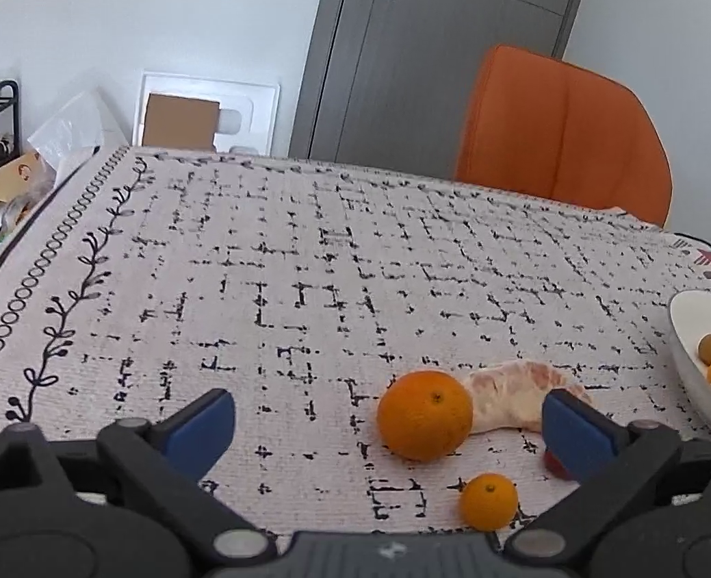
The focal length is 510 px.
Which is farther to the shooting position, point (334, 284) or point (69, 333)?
point (334, 284)

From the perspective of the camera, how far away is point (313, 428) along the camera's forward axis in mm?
223

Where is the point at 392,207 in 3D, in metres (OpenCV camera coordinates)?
(0.032, -0.072, 0.442)

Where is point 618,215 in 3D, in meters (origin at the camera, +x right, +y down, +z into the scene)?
(0.347, -0.097, 0.607)

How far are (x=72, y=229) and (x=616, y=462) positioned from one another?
1.112 ft

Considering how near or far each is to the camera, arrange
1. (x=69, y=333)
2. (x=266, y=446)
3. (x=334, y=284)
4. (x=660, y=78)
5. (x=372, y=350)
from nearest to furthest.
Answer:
1. (x=266, y=446)
2. (x=69, y=333)
3. (x=372, y=350)
4. (x=334, y=284)
5. (x=660, y=78)

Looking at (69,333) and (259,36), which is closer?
(69,333)

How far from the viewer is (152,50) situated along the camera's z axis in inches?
55.96

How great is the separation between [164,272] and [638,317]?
357mm

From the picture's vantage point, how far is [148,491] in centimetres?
7.2

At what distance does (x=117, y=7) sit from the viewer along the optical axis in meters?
1.314

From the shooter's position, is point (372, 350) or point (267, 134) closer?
point (372, 350)

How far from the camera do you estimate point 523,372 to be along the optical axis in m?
0.258

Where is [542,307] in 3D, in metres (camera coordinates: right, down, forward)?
(0.132, 0.014, 0.345)

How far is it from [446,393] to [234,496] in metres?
0.098

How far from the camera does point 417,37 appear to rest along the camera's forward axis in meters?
1.528

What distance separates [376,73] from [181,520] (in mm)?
1688

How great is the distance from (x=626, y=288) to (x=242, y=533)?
1.411 ft

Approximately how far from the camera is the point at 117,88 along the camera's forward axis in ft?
4.806

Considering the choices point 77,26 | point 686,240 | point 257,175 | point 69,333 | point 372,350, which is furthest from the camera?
point 77,26

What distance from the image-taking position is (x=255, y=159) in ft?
1.536

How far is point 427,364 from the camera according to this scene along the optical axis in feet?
0.891

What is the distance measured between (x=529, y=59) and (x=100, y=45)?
135.0 cm
